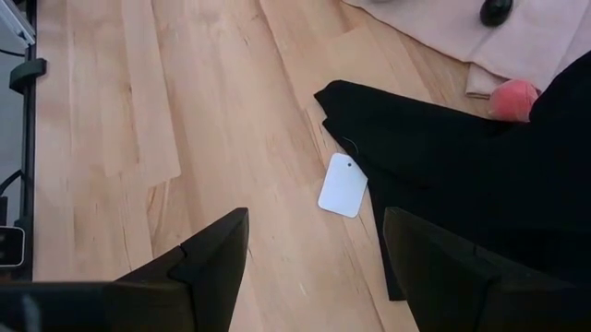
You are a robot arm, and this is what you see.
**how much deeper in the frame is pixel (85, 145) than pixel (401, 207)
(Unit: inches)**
roughly 4.7 inches

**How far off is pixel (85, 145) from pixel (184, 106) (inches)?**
roughly 5.5 inches

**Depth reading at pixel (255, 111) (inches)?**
roughly 12.3 inches

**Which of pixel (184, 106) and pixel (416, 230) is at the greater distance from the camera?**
pixel (184, 106)

